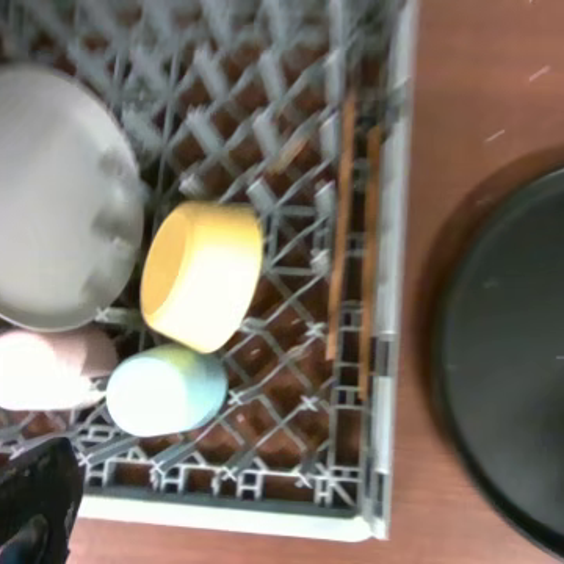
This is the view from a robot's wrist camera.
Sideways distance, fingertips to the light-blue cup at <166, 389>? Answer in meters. Left: 0.114 meters
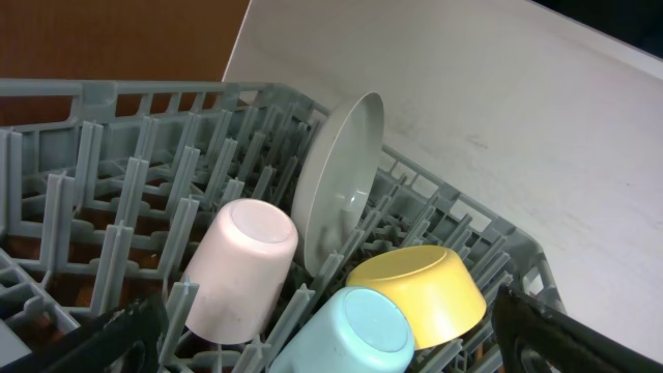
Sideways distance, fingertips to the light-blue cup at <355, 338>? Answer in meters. Right: 0.014 meters
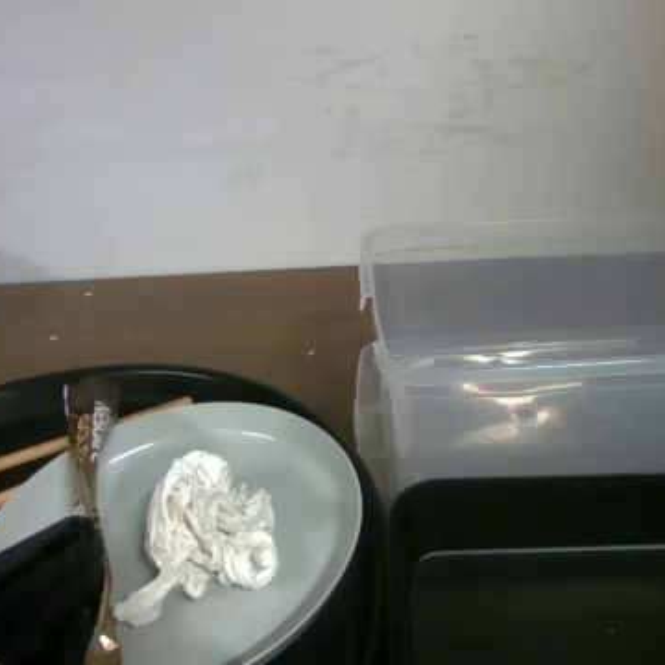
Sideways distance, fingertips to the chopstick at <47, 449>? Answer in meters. Left: 0.211 meters
